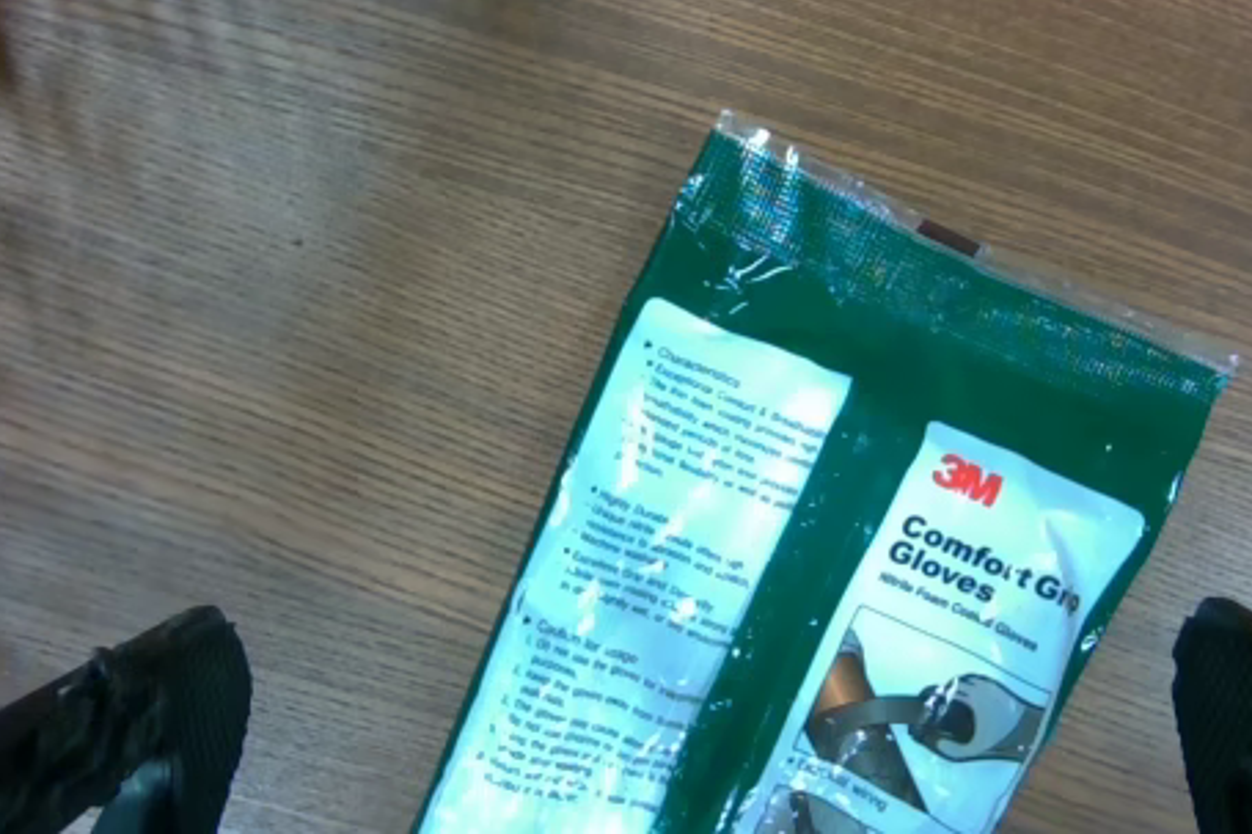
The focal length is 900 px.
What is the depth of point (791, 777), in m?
0.21
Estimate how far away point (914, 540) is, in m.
0.21
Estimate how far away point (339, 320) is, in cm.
21.2
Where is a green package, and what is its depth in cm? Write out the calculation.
Position in the image: (884, 444)
Edges: (560, 465), (1061, 706)
Span in pixels = sqrt((1061 - 560)^2 + (706 - 465)^2) = 556 px
Real span ≈ 13.4 cm
Distance = focal length * real span / span in pixels = 900 * 13.4 / 556 = 21.7 cm
